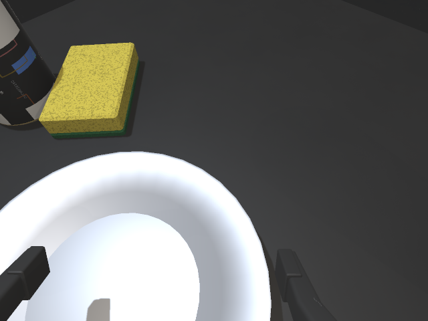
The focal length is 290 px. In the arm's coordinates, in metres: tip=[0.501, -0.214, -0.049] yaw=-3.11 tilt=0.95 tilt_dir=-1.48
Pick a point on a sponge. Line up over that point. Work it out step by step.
Sponge: at (92, 92)
Where the gripper would land if lowered straight down: (178, 281)
Gap right in the picture ≈ -0.082 m
Gap up in the picture ≈ 0.151 m
Picture right, in the arm's axes = (cos(yaw), sin(yaw)) = (cos(-3.11), sin(-3.11)) = (-1.000, -0.032)
Picture up, in the arm's axes = (-sin(yaw), cos(yaw)) = (0.032, -1.000)
Move = gap right · picture right + gap up · picture up = -0.082 · (-1.000, -0.032) + 0.151 · (0.032, -1.000) = (0.087, -0.148) m
New position = tip + move = (0.501, -0.214) + (0.087, -0.148) = (0.588, -0.362) m
Distance to move = √(0.087² + (-0.148)²) = 0.172 m
Lined up to begin with (within 0.02 m)? 0.172 ≥ 0.02, so no
